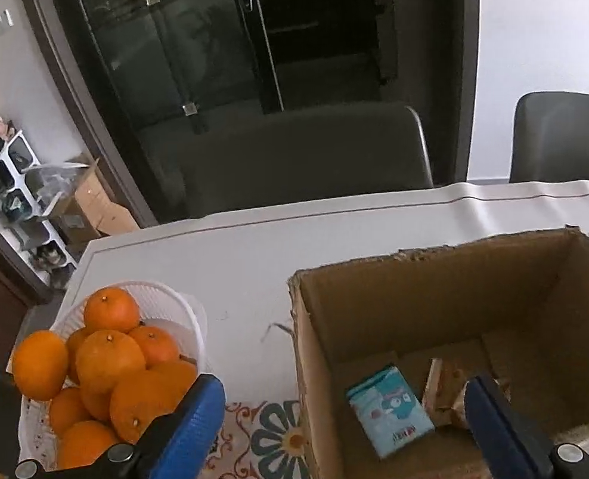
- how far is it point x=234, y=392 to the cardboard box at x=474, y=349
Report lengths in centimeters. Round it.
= 25
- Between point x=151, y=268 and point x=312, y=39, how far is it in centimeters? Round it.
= 280
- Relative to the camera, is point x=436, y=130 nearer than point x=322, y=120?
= No
